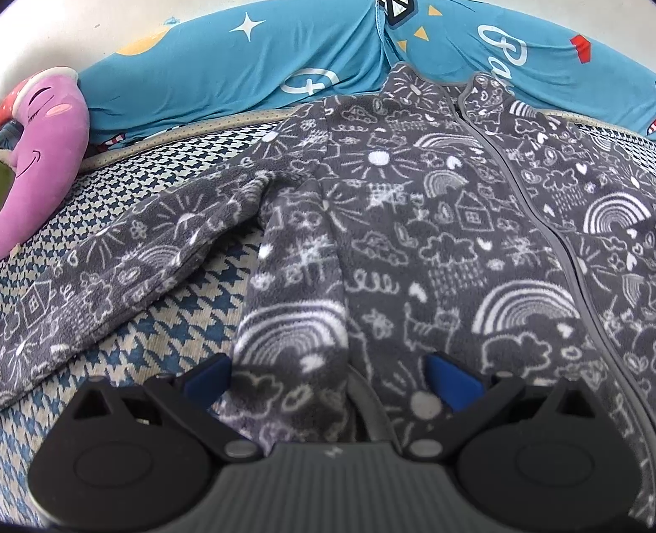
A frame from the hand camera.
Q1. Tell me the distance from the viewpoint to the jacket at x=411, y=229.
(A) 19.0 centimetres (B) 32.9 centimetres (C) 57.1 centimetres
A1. A

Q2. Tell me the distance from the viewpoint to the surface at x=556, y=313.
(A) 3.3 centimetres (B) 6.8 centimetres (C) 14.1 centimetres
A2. C

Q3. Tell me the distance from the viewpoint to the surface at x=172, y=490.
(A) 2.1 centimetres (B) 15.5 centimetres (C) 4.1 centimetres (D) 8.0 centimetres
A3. C

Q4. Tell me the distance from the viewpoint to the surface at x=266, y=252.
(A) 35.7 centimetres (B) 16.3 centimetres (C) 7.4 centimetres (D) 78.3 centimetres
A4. B

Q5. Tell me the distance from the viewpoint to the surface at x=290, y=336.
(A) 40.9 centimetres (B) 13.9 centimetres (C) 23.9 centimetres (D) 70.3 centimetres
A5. B

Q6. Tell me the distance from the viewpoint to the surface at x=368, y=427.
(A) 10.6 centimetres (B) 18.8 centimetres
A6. A

